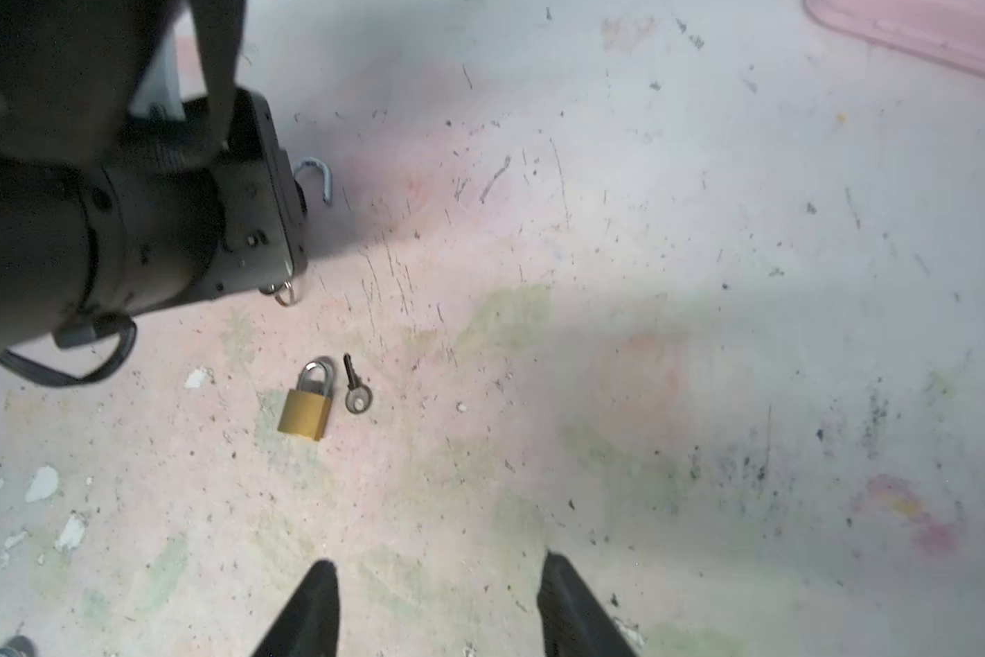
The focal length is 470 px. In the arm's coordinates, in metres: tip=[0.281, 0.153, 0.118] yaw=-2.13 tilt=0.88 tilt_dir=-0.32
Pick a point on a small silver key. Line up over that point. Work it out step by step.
Small silver key: at (355, 394)
Spot straight below the gripper: (501, 549)
Error right in the picture ~ -0.067 m
Error up in the picture ~ 0.062 m
Picture right, in the arm's axes = (cos(yaw), sin(yaw)) = (cos(-2.13), sin(-2.13)) = (-0.531, -0.848)
Picture up, in the arm's axes = (-sin(yaw), cos(yaw)) = (0.848, -0.531)
Move = error right * picture right + error up * picture up = -0.067 * (-0.531, -0.848) + 0.062 * (0.848, -0.531) = (0.088, 0.024) m
Target = tip + move = (0.281, 0.153) + (0.088, 0.024) = (0.369, 0.177) m
Distance to move = sqrt(0.088**2 + 0.024**2) = 0.091 m
Lined up already (within 0.02 m)? 0.091 >= 0.02, so no
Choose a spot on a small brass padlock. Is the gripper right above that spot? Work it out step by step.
Small brass padlock: at (306, 408)
Spot straight below the gripper: (501, 549)
Error right in the picture ~ -0.087 m
Error up in the picture ~ 0.055 m
Picture right, in the arm's axes = (cos(yaw), sin(yaw)) = (cos(-2.13), sin(-2.13)) = (-0.531, -0.848)
Picture up, in the arm's axes = (-sin(yaw), cos(yaw)) = (0.848, -0.531)
Move = error right * picture right + error up * picture up = -0.087 * (-0.531, -0.848) + 0.055 * (0.848, -0.531) = (0.093, 0.045) m
Target = tip + move = (0.281, 0.153) + (0.093, 0.045) = (0.374, 0.198) m
Distance to move = sqrt(0.093**2 + 0.045**2) = 0.103 m
Lined up (within 0.02 m)? 0.103 >= 0.02, so no
